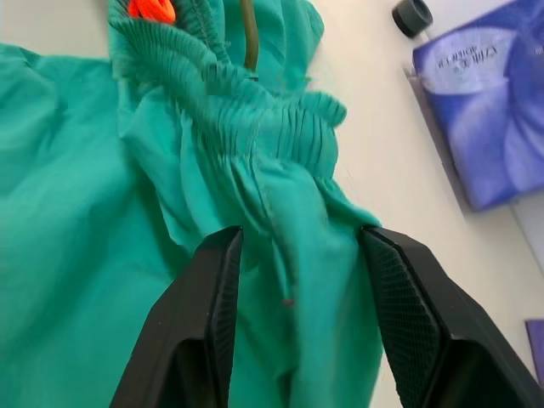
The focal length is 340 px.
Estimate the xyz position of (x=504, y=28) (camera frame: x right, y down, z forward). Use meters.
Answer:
(0.305, -0.226, 0.428)

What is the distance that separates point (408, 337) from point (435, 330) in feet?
0.038

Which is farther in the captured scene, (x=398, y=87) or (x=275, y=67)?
(x=398, y=87)

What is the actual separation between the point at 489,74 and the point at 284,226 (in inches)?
18.58

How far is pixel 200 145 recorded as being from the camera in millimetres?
124

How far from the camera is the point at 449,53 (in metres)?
0.453

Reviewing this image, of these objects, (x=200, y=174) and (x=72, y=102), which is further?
(x=72, y=102)

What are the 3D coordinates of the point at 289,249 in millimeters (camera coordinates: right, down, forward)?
(6, 13, 93)

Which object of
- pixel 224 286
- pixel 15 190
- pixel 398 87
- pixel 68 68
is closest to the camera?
pixel 224 286

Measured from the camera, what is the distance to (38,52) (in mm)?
181

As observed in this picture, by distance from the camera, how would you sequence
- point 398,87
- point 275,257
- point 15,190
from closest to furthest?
point 275,257, point 15,190, point 398,87

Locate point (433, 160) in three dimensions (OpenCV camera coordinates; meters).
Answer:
(0.226, -0.059, 0.453)

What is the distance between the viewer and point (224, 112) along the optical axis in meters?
0.119

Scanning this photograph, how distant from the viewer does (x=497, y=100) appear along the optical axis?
1.391ft

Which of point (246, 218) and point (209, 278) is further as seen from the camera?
point (246, 218)

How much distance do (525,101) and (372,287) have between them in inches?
18.08

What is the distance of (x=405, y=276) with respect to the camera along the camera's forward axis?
72 millimetres

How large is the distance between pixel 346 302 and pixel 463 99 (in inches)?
17.78

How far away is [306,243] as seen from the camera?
0.308ft

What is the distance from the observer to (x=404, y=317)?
7.3 cm

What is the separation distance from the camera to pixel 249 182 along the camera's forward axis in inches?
4.05

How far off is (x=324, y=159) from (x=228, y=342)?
0.067 metres
